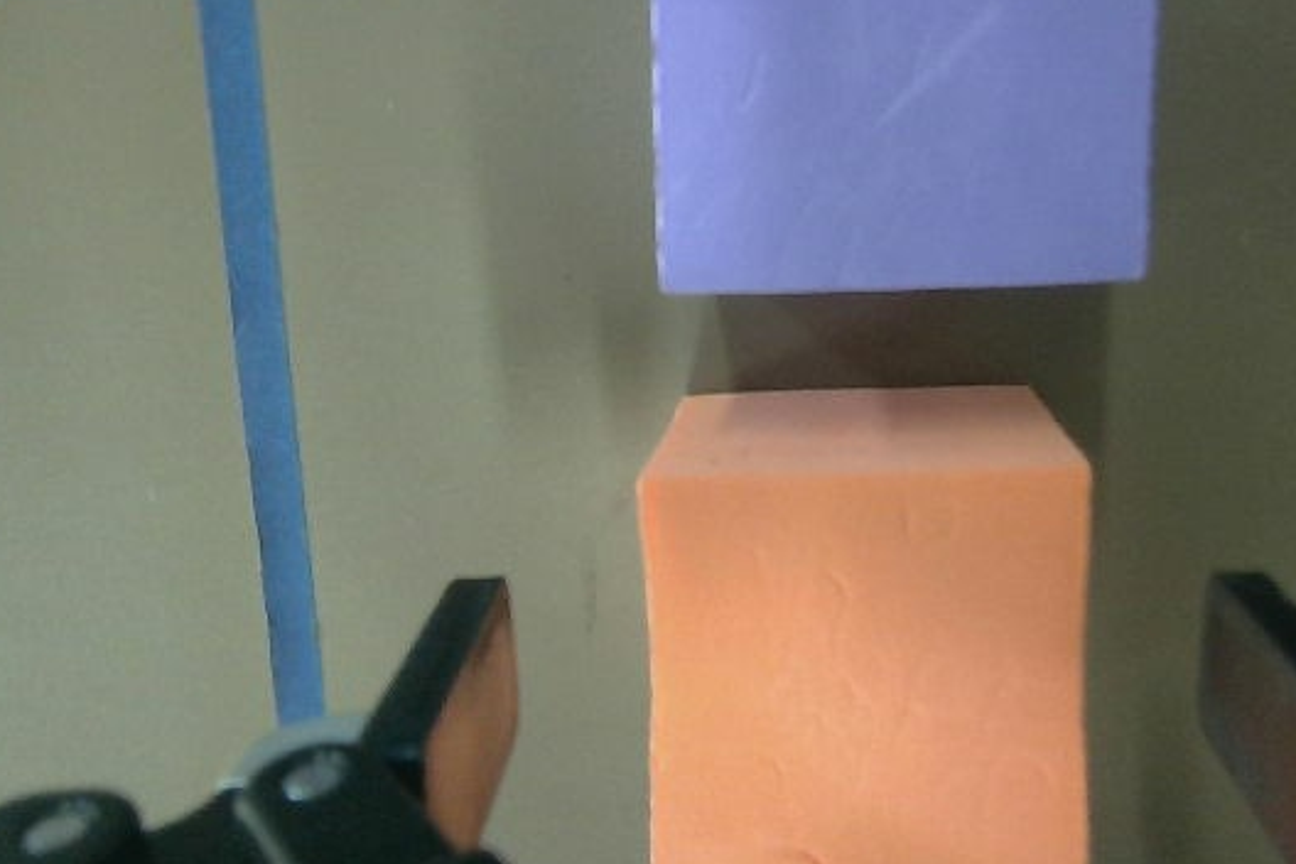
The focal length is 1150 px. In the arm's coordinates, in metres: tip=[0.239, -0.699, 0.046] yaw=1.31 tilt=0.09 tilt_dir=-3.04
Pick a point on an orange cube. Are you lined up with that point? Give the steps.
Orange cube: at (865, 555)
Going straight down, the gripper lands at: (857, 599)
Offset right in the picture ≈ 0.001 m
Offset up in the picture ≈ 0.008 m
Picture right, in the arm's axes = (cos(yaw), sin(yaw)) = (cos(1.31), sin(1.31)) = (0.258, 0.966)
Picture up, in the arm's axes = (-sin(yaw), cos(yaw)) = (-0.966, 0.258)
Move = offset right × picture right + offset up × picture up = 0.001 × (0.258, 0.966) + 0.008 × (-0.966, 0.258) = (-0.007, 0.003) m
Goal = tip + move = (0.239, -0.699) + (-0.007, 0.003) = (0.232, -0.696) m
Distance to move = √((-0.007)² + 0.003²) = 0.008 m
Lined up (within 0.02 m)? 0.008 < 0.02, so yes
